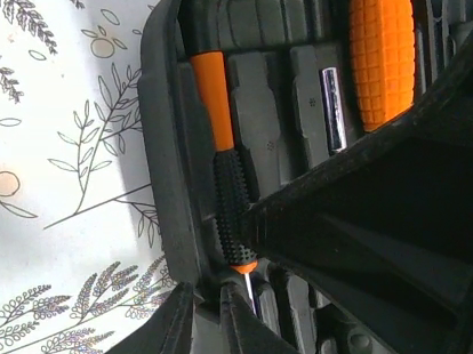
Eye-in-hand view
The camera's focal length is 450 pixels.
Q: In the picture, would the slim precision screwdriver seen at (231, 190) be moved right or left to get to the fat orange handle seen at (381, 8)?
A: Right
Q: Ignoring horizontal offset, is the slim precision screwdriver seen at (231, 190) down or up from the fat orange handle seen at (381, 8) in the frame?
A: Down
